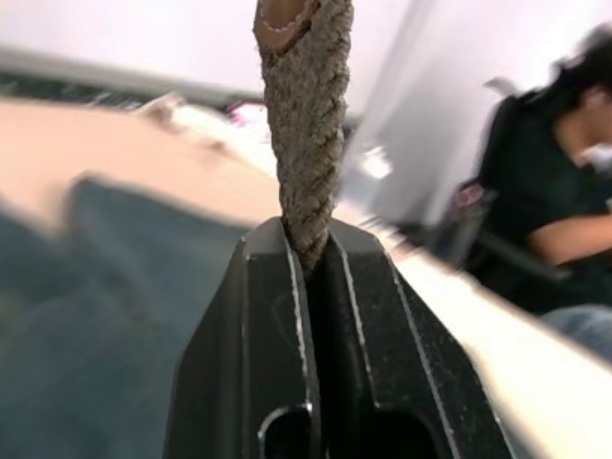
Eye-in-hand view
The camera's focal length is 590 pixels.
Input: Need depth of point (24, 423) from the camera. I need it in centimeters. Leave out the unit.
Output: 23.1
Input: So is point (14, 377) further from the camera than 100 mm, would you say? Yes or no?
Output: yes
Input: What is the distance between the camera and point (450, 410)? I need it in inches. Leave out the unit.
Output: 2.4
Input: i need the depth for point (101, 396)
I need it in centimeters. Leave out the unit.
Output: 25.9
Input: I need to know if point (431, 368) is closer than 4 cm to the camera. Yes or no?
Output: no
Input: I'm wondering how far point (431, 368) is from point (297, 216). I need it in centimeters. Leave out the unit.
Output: 2.6
